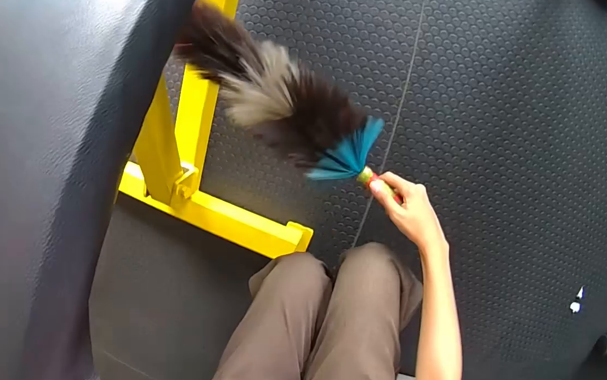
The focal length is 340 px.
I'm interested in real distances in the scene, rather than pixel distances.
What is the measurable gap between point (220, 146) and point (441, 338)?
0.628 m

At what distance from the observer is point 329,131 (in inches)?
15.25

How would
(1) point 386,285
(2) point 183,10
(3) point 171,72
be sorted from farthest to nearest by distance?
(3) point 171,72 > (1) point 386,285 > (2) point 183,10

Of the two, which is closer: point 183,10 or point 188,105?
point 183,10

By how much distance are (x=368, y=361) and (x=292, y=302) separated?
5.53 inches

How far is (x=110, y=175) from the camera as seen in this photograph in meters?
0.184

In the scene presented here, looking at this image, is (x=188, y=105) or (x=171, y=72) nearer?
(x=188, y=105)

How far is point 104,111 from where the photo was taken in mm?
165

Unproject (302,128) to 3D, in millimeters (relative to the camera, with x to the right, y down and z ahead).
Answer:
(-1, -72, 393)

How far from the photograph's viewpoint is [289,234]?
2.540ft

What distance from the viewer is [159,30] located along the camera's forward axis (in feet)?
0.619

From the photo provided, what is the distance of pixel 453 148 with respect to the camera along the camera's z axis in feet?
2.285

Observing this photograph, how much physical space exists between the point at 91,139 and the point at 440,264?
1.304 ft

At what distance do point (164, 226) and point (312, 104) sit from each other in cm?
54.9

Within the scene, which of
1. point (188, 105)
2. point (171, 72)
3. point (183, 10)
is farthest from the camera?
point (171, 72)

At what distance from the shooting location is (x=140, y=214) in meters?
0.777

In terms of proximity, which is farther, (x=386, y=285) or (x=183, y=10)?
(x=386, y=285)

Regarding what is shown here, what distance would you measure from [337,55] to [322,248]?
0.445 m

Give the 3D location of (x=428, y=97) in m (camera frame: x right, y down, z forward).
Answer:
(0.277, -0.194, 0.679)

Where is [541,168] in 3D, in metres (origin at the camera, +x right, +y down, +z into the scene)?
(0.600, -0.052, 0.687)

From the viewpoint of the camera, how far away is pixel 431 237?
403mm

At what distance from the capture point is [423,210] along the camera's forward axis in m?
0.411

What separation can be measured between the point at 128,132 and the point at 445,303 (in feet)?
1.288
